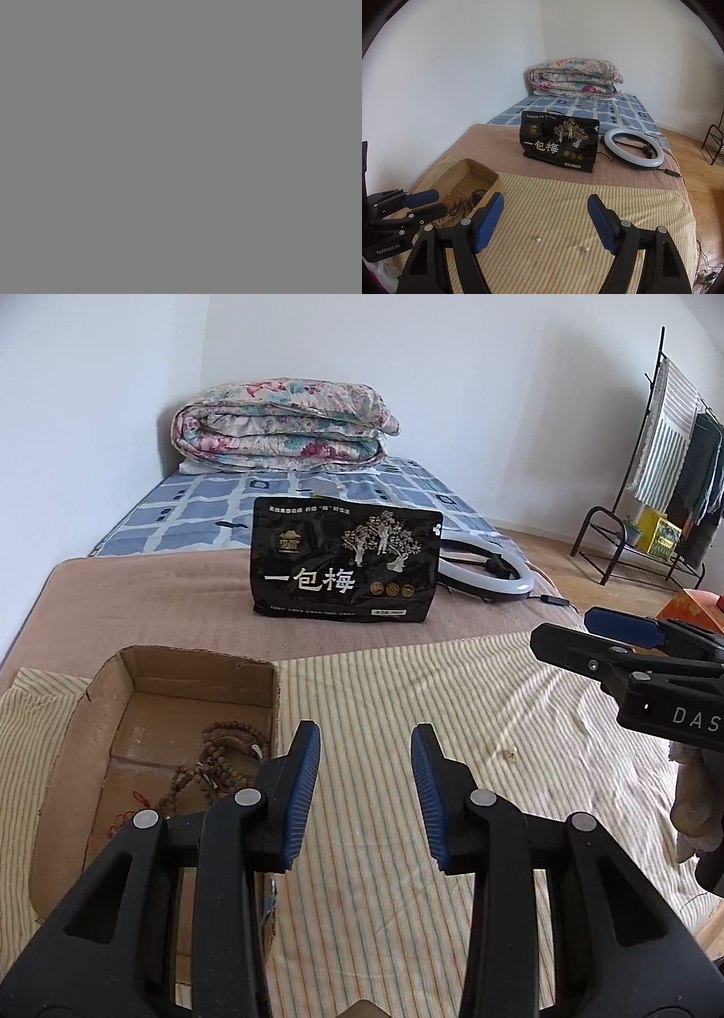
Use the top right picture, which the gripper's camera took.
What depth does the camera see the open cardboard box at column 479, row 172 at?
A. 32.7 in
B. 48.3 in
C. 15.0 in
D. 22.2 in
C
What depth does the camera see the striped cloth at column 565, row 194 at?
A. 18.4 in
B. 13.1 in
B
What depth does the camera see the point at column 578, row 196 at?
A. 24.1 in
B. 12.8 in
B
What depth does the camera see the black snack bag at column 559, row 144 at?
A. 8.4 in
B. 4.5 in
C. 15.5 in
C
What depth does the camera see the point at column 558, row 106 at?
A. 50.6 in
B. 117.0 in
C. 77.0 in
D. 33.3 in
D
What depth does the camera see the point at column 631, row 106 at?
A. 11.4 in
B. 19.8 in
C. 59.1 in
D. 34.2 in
D
